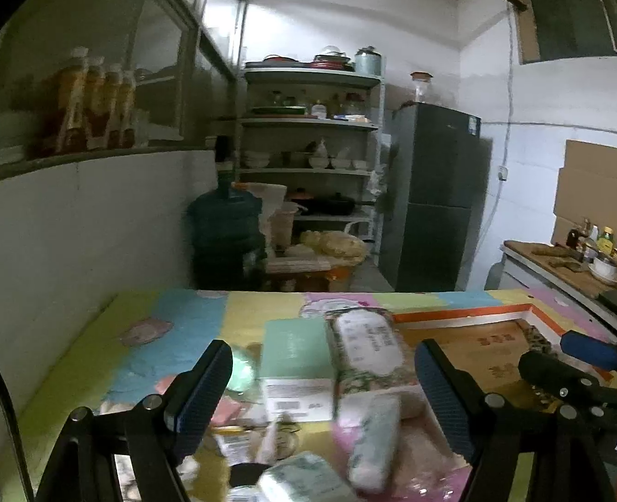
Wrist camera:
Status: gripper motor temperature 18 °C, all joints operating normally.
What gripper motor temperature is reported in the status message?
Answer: The reported gripper motor temperature is 18 °C.
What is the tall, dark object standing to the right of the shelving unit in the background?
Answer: A refrigerator
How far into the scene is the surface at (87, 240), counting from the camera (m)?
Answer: 0.387
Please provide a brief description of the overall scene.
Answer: The photo shows a kitchen or utility area with white walls and a table covered in a multicoloured cloth in the foreground. Various packages and an open, shallow box are on the table, with black gripper fingers visible at the bottom of the frame. Behind it are shelves of dishes and cookware, along with a large appliance.
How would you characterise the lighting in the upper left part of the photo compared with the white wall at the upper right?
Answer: The upper left part is noticeably darker than the white wall at the upper right.
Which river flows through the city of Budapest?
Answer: The Danube
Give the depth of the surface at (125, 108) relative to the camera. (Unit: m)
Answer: 0.455
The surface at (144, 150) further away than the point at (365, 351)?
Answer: yes
